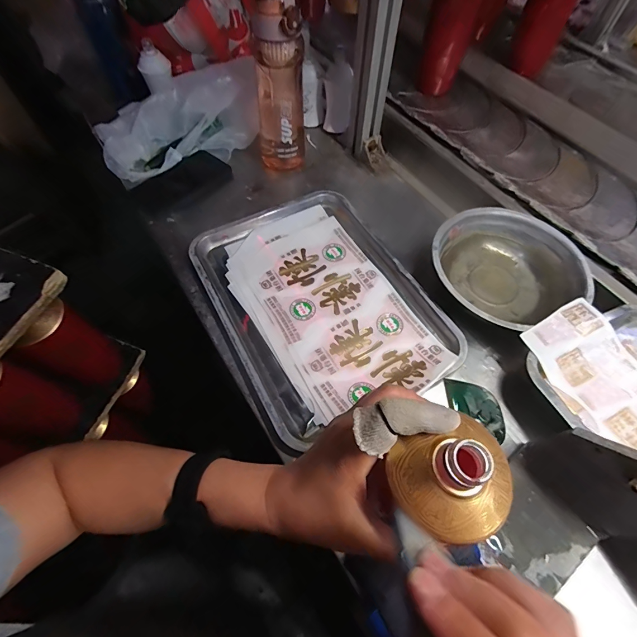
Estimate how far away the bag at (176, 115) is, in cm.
58.1
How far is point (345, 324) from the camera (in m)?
0.45
